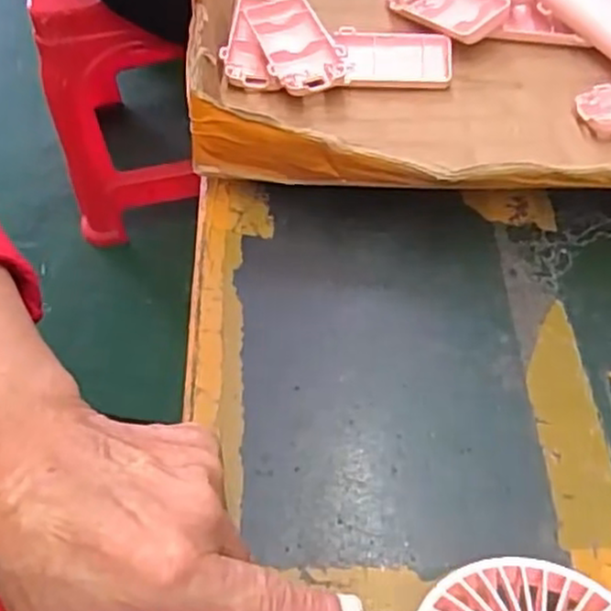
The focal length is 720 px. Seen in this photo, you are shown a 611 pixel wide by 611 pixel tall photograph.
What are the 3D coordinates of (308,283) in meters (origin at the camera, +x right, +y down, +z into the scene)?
(0.002, -0.014, 0.409)

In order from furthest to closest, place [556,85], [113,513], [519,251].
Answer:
[556,85]
[519,251]
[113,513]

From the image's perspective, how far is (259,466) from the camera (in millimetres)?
353

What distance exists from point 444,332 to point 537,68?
21.4 cm

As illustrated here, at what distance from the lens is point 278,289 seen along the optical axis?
0.408m

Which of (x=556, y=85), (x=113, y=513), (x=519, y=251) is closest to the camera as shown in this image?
(x=113, y=513)

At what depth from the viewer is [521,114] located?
45.7 centimetres

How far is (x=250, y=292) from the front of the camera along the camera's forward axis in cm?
40.7

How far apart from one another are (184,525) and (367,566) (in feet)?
0.379

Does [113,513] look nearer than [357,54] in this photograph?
Yes

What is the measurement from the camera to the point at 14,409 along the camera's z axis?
266mm

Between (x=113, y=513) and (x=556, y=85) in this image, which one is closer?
(x=113, y=513)

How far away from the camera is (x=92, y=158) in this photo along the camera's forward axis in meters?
1.150

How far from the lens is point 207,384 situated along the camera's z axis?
377mm

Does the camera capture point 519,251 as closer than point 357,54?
Yes

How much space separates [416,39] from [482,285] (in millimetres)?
193

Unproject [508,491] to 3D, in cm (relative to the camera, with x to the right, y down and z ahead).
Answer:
(9.3, 8.3, 34.2)

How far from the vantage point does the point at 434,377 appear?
0.372 m

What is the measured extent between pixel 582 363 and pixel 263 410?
0.164 m

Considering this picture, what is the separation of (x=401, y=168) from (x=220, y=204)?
0.124m

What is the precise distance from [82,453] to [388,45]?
352 millimetres

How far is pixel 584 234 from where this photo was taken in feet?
1.349

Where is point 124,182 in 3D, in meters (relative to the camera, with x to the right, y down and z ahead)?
(-0.297, -0.204, 1.170)
